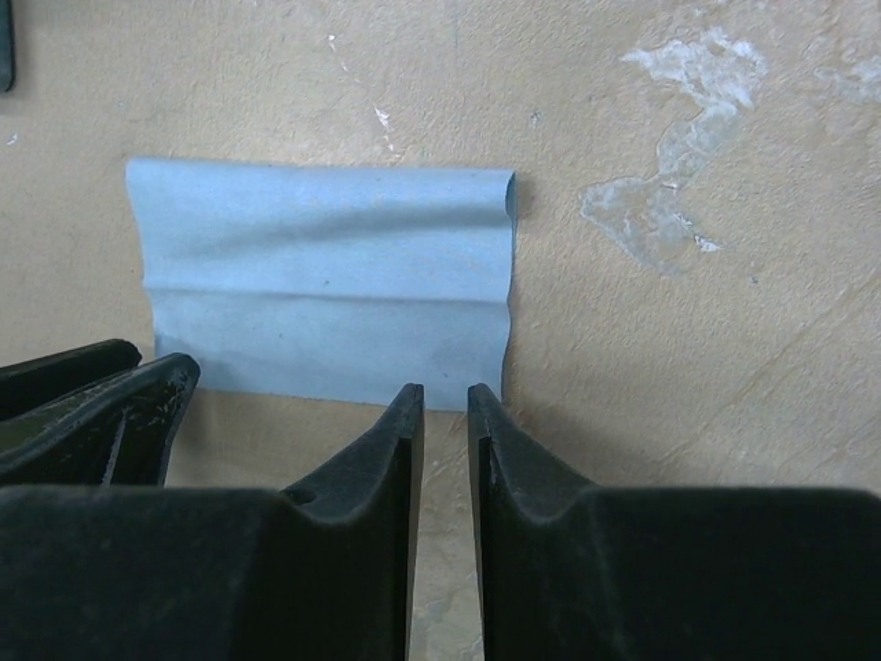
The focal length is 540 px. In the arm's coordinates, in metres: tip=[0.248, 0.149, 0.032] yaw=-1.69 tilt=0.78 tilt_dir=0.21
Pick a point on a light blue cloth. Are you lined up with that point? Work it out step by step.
Light blue cloth: pixel (325, 282)
Going straight down, the gripper lands at: (467, 378)
Error right in the image ~ -0.047 m
Error up in the image ~ 0.030 m
Image right, in the arm's axes = (cos(yaw), sin(yaw)) = (cos(-1.69), sin(-1.69)) = (-0.119, -0.993)
Image up, in the arm's axes = (-sin(yaw), cos(yaw)) = (0.993, -0.119)
Move = error right * image right + error up * image up = -0.047 * (-0.119, -0.993) + 0.030 * (0.993, -0.119) = (0.035, 0.043) m
Target = tip + move = (0.248, 0.149) + (0.035, 0.043) = (0.283, 0.192) m
Length of the move = sqrt(0.035**2 + 0.043**2) = 0.055 m
Lined up (within 0.02 m)? 0.055 >= 0.02, so no
